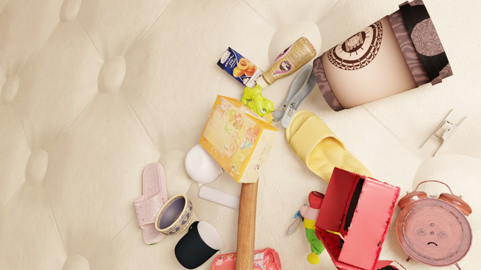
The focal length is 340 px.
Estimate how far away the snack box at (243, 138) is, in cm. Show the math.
Edge pixels: (251, 109), (223, 170)
Real size across the view ≈ 16.5 cm
Apparent size = sqrt((251 - 223)^2 + (170 - 109)^2) = 67 px
Distance from the camera = focal length * real size / apparent size = 340 * 16.5 / 67 = 83.7 cm
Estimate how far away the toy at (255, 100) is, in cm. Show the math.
Edge pixels: (245, 86), (266, 114)
Real size across the view ≈ 8.9 cm
Apparent size = sqrt((266 - 245)^2 + (114 - 86)^2) = 35 px
Distance from the camera = focal length * real size / apparent size = 340 * 8.9 / 35 = 86.5 cm
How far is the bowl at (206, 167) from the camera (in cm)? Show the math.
Edge pixels: (187, 152), (214, 180)
Real size across the view ≈ 10.6 cm
Apparent size = sqrt((214 - 187)^2 + (180 - 152)^2) = 39 px
Distance from the camera = focal length * real size / apparent size = 340 * 10.6 / 39 = 92.4 cm
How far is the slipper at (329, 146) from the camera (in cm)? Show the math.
Edge pixels: (305, 110), (368, 177)
Real size across the view ≈ 20.3 cm
Apparent size = sqrt((368 - 305)^2 + (177 - 110)^2) = 92 px
Distance from the camera = focal length * real size / apparent size = 340 * 20.3 / 92 = 75.0 cm
